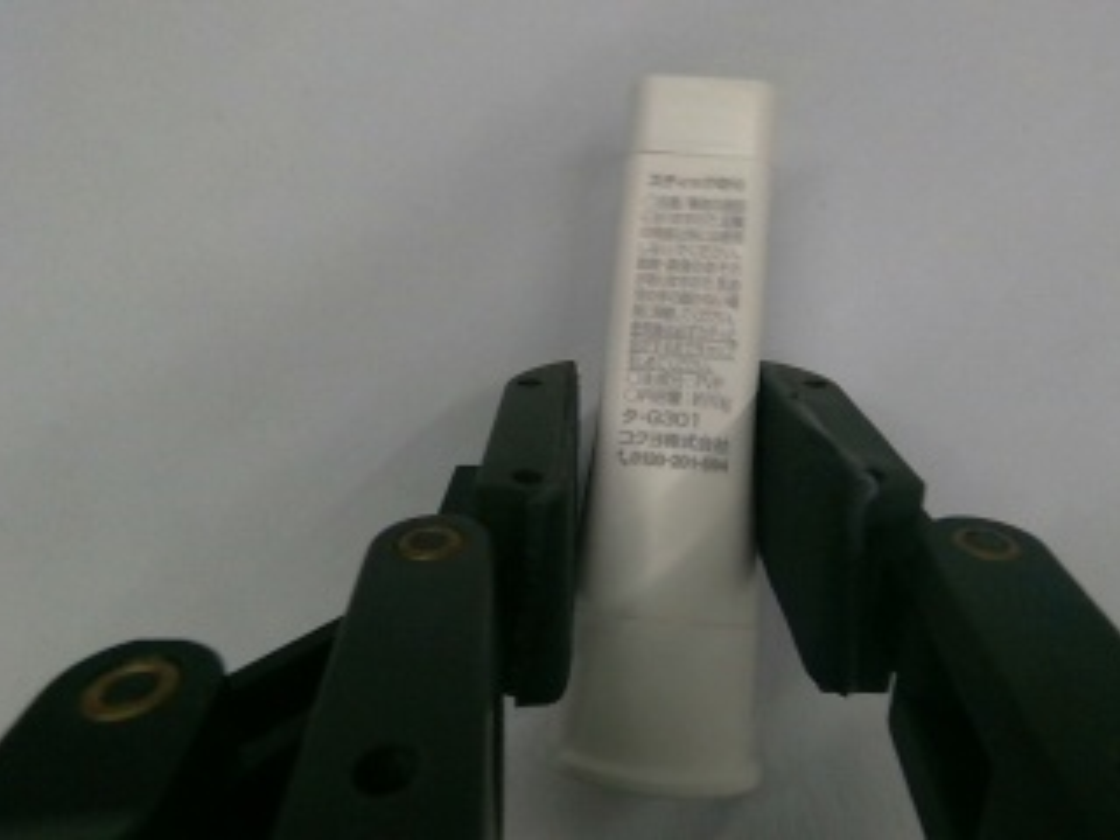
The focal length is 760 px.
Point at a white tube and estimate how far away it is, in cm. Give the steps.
Pixel: (680, 351)
Edge pixels: (660, 788), (674, 78)
Span in the image = √((674 − 660)² + (788 − 78)²) = 710 px
Physical span ≈ 8.7 cm
Distance from the camera = focal length × physical span ÷ span in the image = 760 × 8.7 ÷ 710 = 9.3 cm
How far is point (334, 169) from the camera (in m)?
0.122
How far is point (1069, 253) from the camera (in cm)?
11.4
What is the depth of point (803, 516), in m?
0.081
